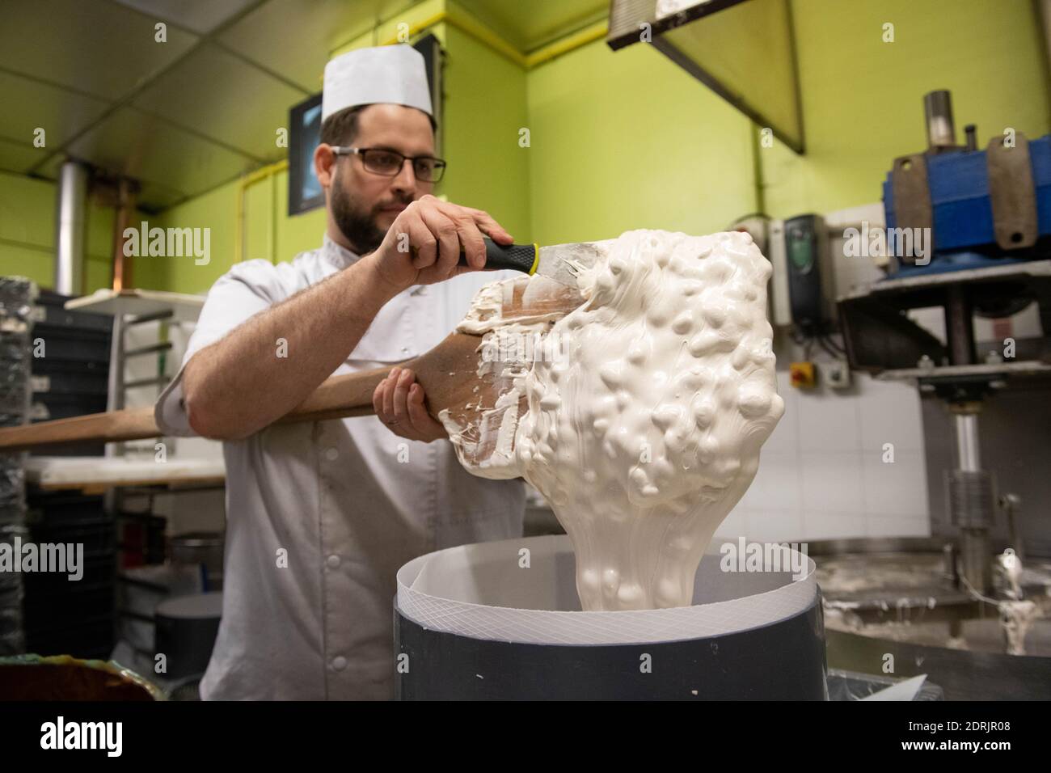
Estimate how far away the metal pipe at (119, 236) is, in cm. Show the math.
Endpoints: (127, 181), (117, 291)
Actual size ~ 37.1 cm
Size in pixels = sqrt((127 - 117)**2 + (291 - 181)**2) = 110 px
Focal length ~ 610 px
Depth = focal length * actual size / size in pixels = 610 * 37.1 / 110 = 205.7 cm
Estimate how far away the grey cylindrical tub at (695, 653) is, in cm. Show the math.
Endpoints: (393, 617), (823, 617)
Actual size ~ 32.8 cm
Size in pixels = 823 - 393 = 430 px
Depth = focal length * actual size / size in pixels = 610 * 32.8 / 430 = 46.5 cm
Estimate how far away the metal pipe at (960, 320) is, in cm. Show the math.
Endpoints: (956, 285), (962, 365)
Actual size ~ 17.1 cm
Size in pixels = sqrt((962 - 956)**2 + (365 - 285)**2) = 80 px
Depth = focal length * actual size / size in pixels = 610 * 17.1 / 80 = 130.4 cm
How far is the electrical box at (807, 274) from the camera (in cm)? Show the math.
Endpoints: (804, 214), (816, 335)
Actual size ~ 37.8 cm
Size in pixels = sqrt((816 - 804)**2 + (335 - 214)**2) = 122 px
Depth = focal length * actual size / size in pixels = 610 * 37.8 / 122 = 189.0 cm
